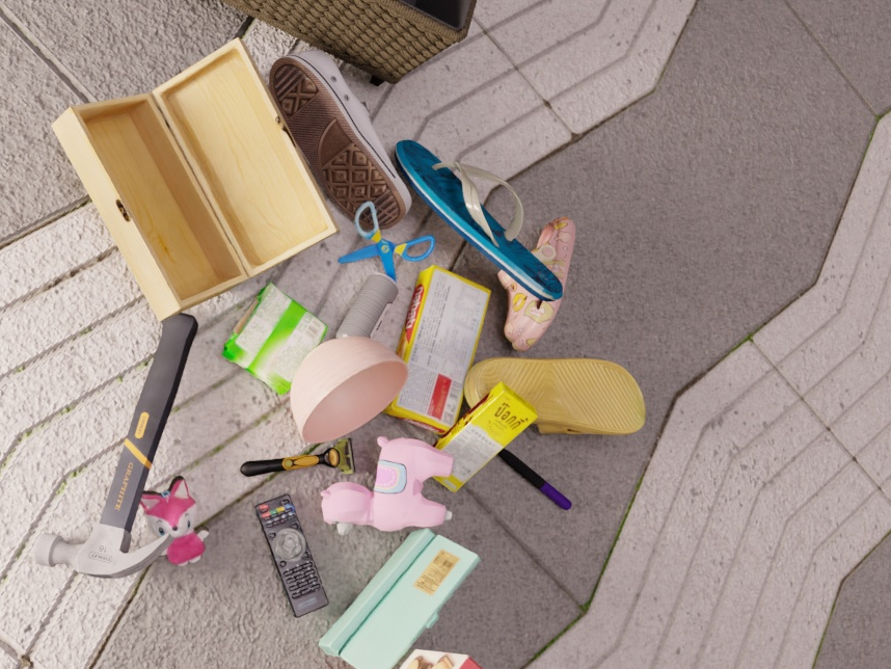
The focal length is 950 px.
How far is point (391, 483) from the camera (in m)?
1.11
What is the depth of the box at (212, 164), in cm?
110.0
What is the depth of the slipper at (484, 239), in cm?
119.7
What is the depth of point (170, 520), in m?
1.05
